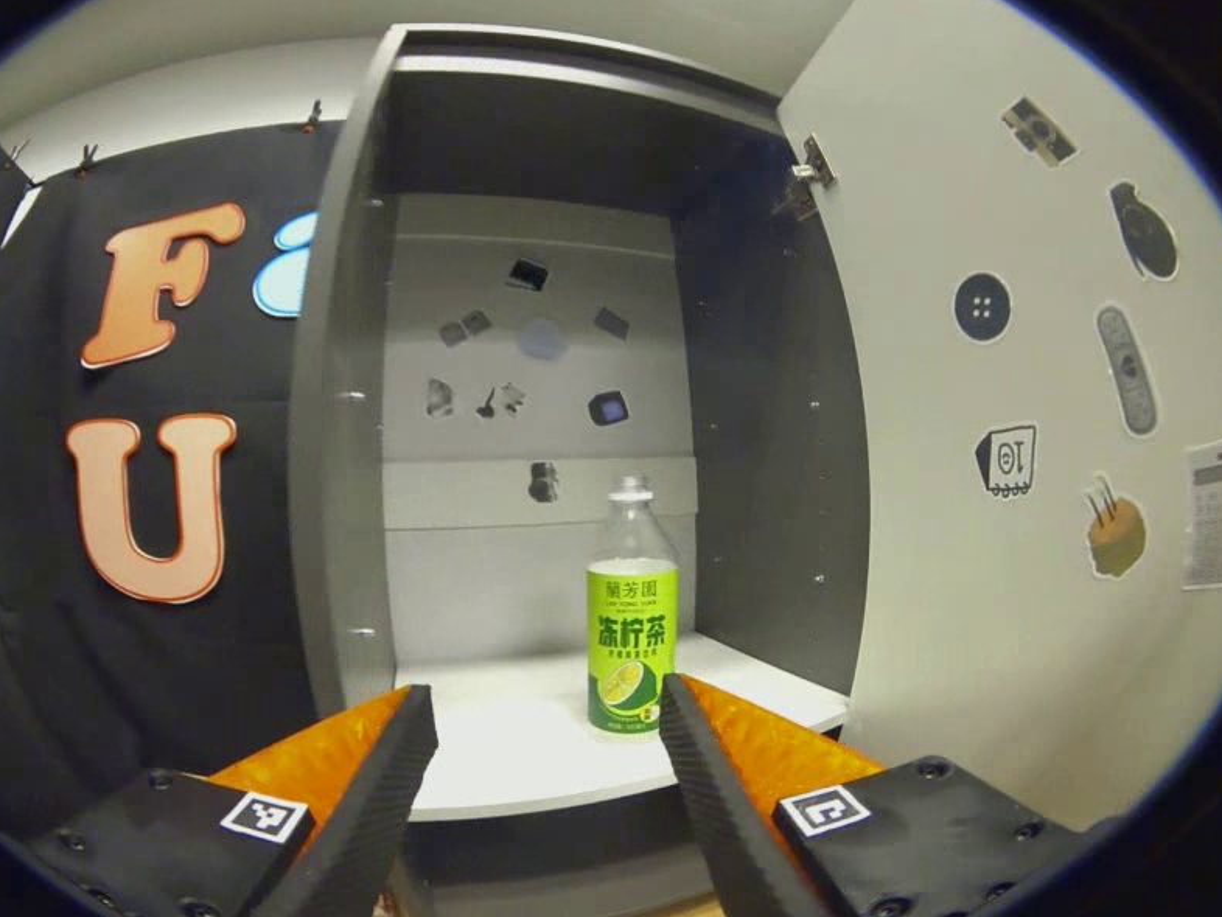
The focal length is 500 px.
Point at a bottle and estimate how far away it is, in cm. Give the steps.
Location: (631, 568)
Edges: (588, 604), (677, 604)
Span in pixels = 677 - 588 = 89 px
Actual span ≈ 6.0 cm
Distance = focal length · actual span / span in pixels = 500 · 6.0 / 89 = 33.7 cm
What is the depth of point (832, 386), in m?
0.344
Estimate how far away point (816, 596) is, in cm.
35.7
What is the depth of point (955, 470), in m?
0.225
